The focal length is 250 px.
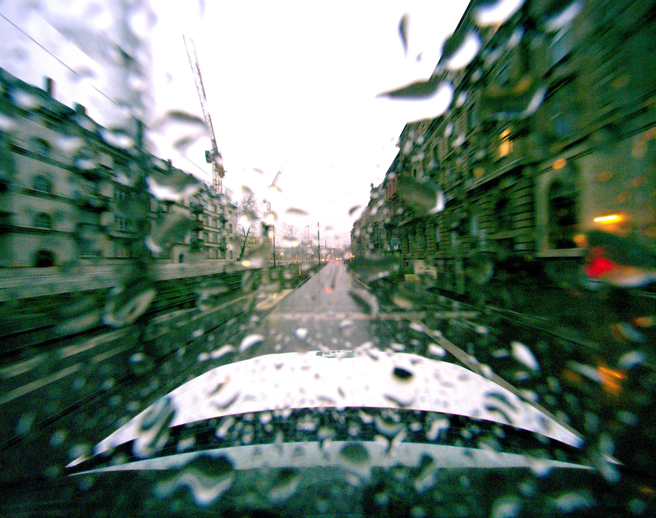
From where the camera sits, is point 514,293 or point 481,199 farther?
point 481,199

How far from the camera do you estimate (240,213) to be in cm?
6520

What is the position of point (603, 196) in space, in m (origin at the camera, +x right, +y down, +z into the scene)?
(10.43, -2.30, 9.44)

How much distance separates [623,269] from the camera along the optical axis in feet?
28.2

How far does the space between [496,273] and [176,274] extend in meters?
25.5

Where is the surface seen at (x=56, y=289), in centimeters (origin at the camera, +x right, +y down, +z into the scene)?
(-1390, 158, 1237)

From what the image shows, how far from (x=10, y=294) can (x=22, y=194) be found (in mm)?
15877

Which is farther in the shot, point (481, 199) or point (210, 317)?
point (481, 199)

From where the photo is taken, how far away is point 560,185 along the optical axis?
11.5 metres

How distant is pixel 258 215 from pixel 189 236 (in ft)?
91.2

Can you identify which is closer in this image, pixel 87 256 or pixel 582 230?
pixel 582 230

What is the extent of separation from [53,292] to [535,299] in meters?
21.2

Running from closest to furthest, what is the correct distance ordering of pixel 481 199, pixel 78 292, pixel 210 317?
pixel 210 317 → pixel 78 292 → pixel 481 199

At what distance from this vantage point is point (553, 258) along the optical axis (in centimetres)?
1186

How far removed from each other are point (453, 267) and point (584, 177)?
41.6ft

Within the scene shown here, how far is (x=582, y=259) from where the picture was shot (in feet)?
34.3

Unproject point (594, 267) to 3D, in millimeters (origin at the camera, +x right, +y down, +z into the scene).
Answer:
(9924, 361, 9314)

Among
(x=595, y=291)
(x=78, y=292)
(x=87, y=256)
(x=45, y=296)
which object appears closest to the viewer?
(x=595, y=291)

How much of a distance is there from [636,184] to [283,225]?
59.8ft

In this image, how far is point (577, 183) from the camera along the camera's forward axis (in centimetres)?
1052

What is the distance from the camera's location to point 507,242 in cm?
1649

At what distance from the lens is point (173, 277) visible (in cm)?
2136

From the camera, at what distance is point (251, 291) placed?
744 centimetres
